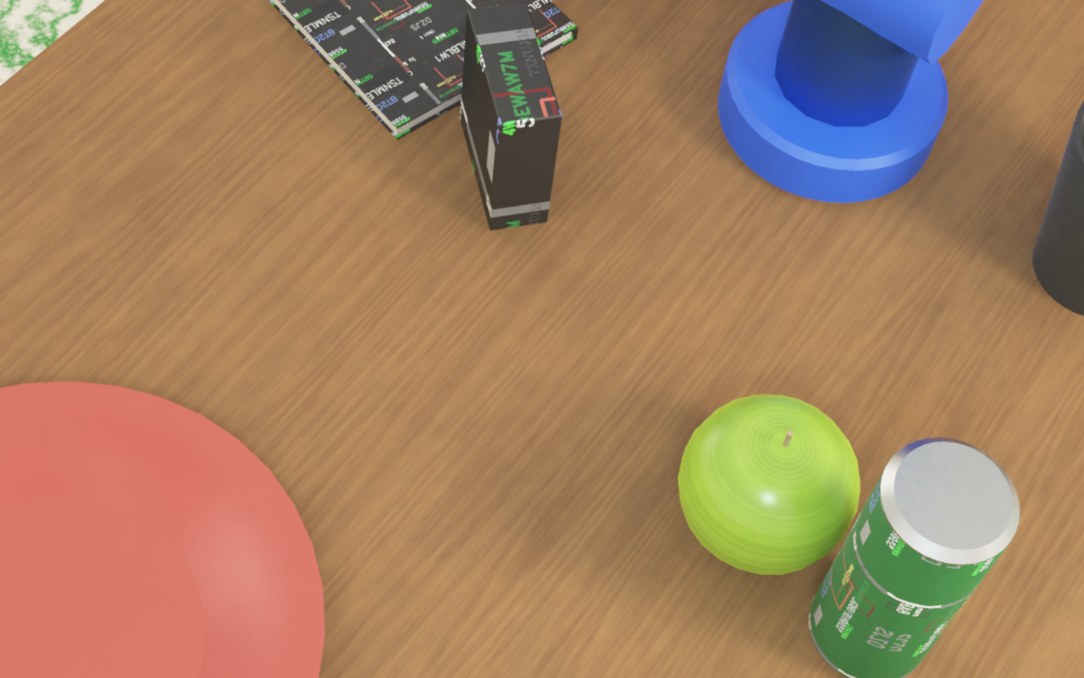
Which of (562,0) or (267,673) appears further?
(562,0)

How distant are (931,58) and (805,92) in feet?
0.265

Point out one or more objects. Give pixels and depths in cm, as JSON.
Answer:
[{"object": "can", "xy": [913, 558], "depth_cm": 62.6}]

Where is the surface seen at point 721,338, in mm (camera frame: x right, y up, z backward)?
(87, 0, -818)

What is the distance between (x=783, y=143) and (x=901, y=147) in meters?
0.060

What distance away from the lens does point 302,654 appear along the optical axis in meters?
0.699

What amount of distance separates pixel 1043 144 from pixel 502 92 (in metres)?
0.311

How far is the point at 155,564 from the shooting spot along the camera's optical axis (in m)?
0.728

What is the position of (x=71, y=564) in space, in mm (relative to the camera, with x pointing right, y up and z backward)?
(-203, -97, -725)

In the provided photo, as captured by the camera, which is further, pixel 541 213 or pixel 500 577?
pixel 541 213

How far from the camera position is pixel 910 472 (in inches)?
24.93

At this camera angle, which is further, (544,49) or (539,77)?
(544,49)

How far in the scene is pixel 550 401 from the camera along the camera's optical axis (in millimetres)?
792

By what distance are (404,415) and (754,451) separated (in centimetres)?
17.1

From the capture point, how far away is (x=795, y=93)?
84.7 centimetres

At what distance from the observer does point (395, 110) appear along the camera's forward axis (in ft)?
2.831

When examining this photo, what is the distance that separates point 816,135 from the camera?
0.845m

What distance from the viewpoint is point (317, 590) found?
28.08 inches
